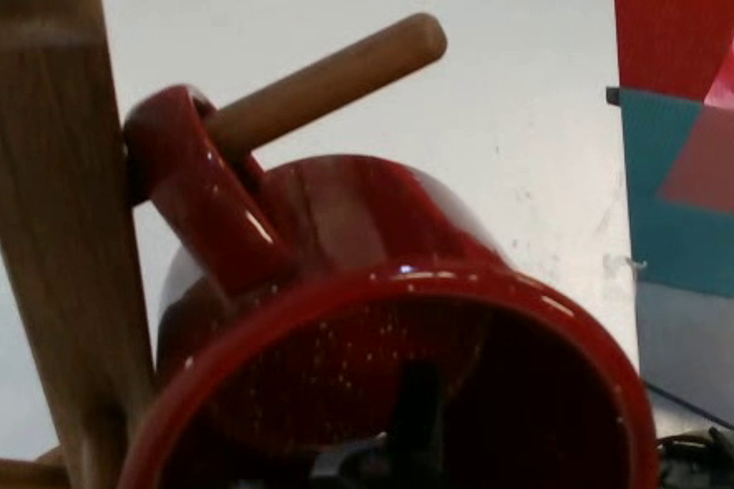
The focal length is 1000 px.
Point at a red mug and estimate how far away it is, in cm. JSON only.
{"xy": [341, 266], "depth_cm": 16.6}
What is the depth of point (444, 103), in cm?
57.1
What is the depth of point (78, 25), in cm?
14.5
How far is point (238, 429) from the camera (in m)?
0.259
